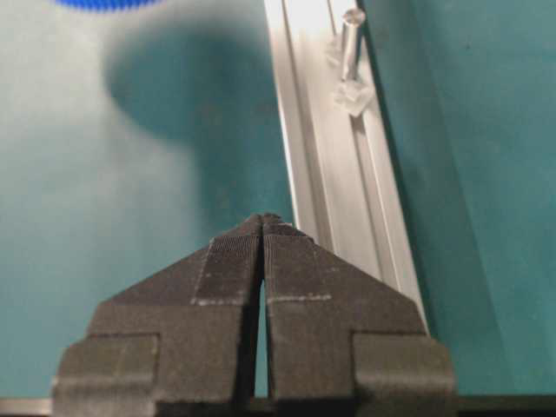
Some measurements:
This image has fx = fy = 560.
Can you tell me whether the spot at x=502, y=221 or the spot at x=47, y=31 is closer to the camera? The spot at x=502, y=221
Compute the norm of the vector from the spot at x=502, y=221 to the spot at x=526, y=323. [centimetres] 6.1 cm
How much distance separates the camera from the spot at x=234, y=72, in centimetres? 38.5 cm
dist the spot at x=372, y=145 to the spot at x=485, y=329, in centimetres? 12.4 cm
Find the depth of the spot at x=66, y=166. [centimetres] 37.0 cm
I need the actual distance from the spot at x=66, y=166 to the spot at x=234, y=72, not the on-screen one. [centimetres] 12.8 cm
